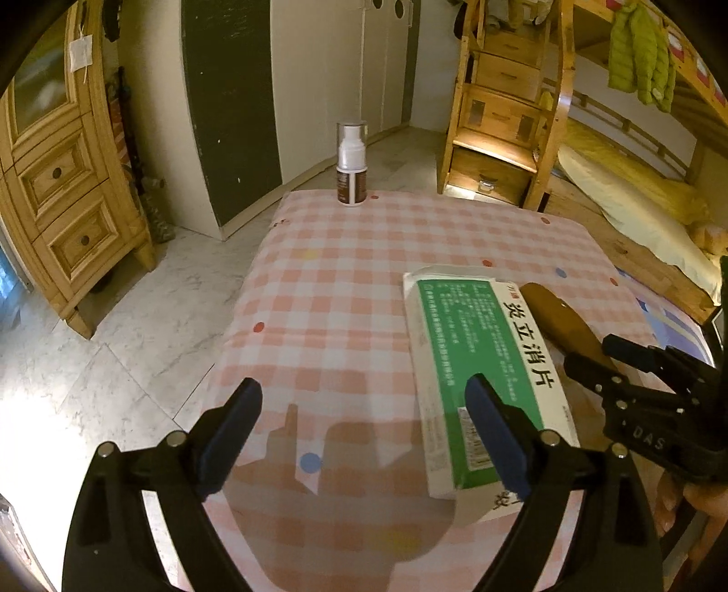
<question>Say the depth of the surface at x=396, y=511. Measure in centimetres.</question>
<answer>Approximately 11.5 centimetres.</answer>
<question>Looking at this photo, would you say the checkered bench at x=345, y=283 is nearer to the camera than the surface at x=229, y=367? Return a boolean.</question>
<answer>False</answer>
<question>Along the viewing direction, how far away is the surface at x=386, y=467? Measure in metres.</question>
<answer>Approximately 0.131 metres.</answer>
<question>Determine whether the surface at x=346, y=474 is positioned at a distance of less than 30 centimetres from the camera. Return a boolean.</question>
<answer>True</answer>
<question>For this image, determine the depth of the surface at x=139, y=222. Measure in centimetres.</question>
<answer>Approximately 70.3 centimetres.</answer>
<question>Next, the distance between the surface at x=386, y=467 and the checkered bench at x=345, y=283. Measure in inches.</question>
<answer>Approximately 5.5 inches.</answer>
